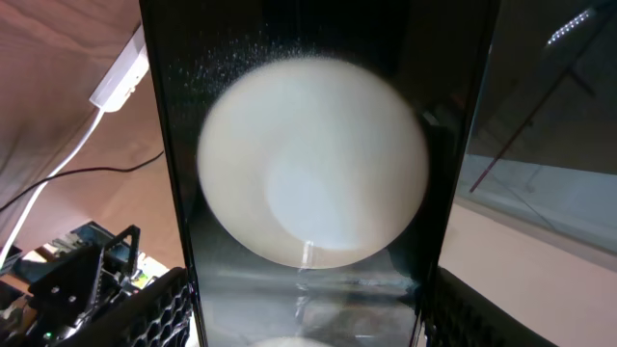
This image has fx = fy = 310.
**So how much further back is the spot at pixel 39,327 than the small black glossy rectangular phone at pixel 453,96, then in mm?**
about 306mm

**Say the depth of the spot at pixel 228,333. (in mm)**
about 101mm

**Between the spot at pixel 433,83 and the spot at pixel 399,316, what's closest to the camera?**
the spot at pixel 433,83

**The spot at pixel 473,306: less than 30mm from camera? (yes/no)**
no

